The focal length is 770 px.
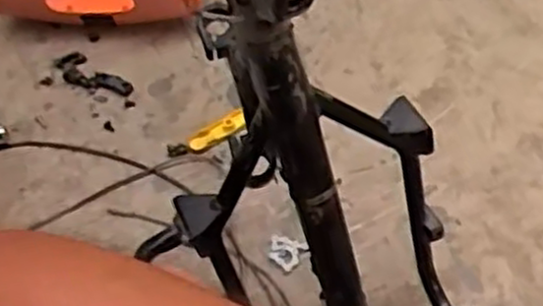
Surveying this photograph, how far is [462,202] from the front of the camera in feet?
3.11

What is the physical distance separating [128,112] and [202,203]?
372mm

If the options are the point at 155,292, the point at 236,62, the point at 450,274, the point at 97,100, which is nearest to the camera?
the point at 155,292

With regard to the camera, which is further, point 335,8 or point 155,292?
point 335,8

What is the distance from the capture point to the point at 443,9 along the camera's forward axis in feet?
3.57

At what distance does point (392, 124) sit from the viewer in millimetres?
694

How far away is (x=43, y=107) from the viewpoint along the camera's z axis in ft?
3.29

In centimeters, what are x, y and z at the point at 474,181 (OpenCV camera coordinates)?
(25.3, 3.5, 96.0)

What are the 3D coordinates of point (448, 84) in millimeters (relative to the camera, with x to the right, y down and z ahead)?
(238, -93, 1040)

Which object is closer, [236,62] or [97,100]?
[236,62]

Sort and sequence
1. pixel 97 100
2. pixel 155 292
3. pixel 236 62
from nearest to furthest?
1. pixel 155 292
2. pixel 236 62
3. pixel 97 100

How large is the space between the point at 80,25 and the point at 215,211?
0.49 metres

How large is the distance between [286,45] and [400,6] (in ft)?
1.85

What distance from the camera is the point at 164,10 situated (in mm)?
1027

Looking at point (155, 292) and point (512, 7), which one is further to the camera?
point (512, 7)

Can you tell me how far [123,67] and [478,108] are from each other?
1.552 ft

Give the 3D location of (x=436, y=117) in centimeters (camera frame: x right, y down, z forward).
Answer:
(21.6, -4.7, 101.2)

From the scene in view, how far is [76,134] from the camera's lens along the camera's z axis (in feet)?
3.26

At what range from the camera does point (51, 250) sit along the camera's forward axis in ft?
1.09

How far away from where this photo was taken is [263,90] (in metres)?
0.61

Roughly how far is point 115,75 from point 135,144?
0.334 ft

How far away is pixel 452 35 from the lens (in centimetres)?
106.6

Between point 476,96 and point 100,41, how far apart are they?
0.51m
